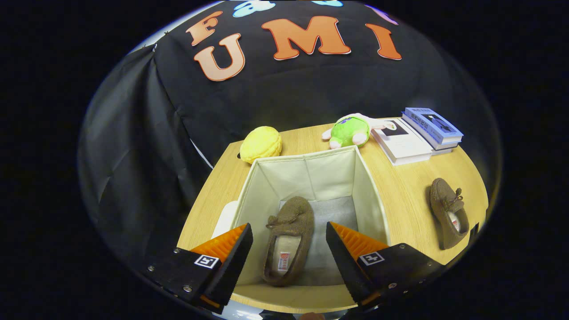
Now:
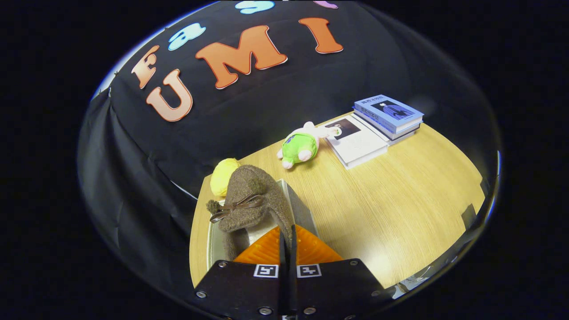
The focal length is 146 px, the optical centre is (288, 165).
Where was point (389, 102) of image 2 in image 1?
[436, 117]
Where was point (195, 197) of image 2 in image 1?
[210, 164]
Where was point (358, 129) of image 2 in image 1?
[405, 132]
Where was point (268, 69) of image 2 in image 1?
[330, 55]
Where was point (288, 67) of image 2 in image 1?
[349, 59]
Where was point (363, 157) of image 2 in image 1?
[409, 157]
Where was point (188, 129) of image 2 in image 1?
[228, 92]
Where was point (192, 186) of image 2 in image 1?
[211, 151]
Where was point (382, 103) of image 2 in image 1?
[430, 115]
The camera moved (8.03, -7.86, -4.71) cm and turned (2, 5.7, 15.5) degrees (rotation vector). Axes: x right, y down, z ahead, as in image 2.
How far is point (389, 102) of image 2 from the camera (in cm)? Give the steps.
In image 1: (436, 117)
Lens distortion: too large to triangulate
Depth ≈ 42.5 cm
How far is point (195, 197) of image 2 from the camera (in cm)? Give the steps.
In image 1: (210, 164)
Lens distortion: too large to triangulate
Depth ≈ 91.3 cm
